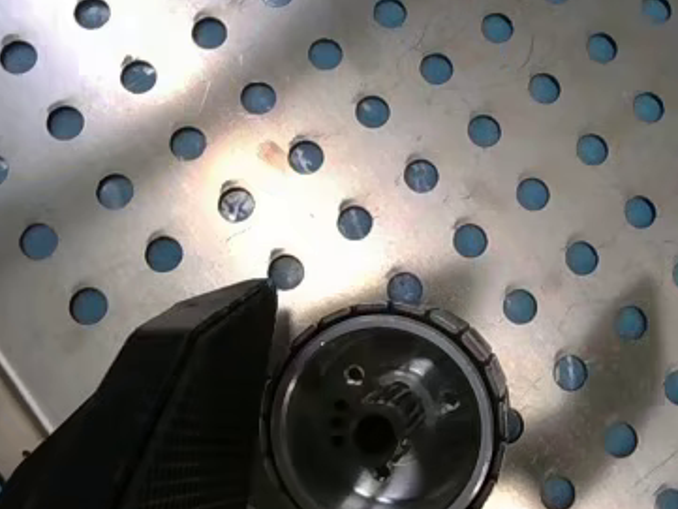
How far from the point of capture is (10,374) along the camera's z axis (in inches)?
4.98

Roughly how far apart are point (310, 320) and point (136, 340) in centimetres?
5.3

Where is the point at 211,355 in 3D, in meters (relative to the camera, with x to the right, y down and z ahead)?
(-0.013, 0.011, 0.081)

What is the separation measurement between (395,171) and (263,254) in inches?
1.11

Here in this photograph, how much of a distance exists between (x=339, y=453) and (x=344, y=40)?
75 mm

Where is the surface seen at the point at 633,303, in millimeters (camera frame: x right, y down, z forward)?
(56, 10, 134)

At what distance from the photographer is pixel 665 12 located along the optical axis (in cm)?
14.4

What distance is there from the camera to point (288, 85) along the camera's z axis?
0.454 feet

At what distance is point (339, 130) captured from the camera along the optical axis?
138mm

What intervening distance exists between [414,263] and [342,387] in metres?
0.026

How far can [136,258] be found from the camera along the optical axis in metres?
0.132

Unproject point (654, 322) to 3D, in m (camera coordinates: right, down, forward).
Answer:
(0.060, 0.013, 0.134)

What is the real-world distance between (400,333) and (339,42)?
0.057 m

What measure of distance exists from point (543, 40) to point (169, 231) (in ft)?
0.263

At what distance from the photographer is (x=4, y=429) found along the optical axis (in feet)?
0.411

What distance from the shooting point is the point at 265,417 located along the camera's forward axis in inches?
4.96

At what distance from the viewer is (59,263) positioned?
0.131 m

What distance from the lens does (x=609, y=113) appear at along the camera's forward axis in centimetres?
14.0
